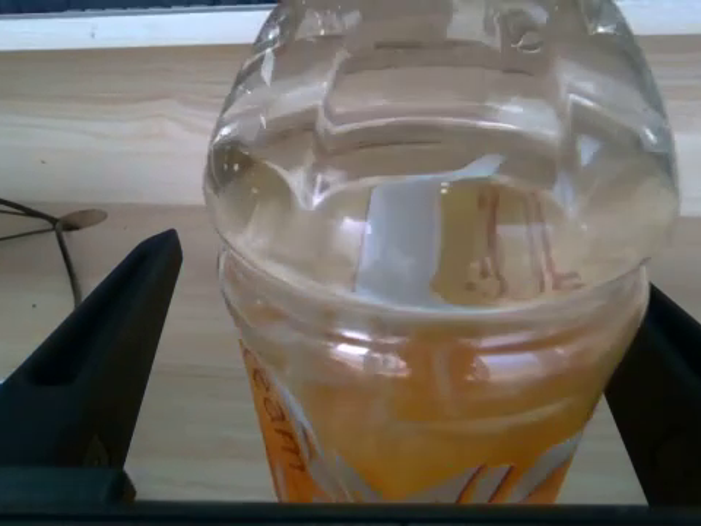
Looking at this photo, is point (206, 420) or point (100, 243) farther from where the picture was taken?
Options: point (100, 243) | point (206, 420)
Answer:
point (100, 243)
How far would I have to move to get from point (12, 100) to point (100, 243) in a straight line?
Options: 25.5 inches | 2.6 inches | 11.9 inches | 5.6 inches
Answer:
5.6 inches
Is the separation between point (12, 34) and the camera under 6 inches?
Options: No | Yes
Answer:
No
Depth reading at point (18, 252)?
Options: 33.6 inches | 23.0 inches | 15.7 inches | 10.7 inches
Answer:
15.7 inches
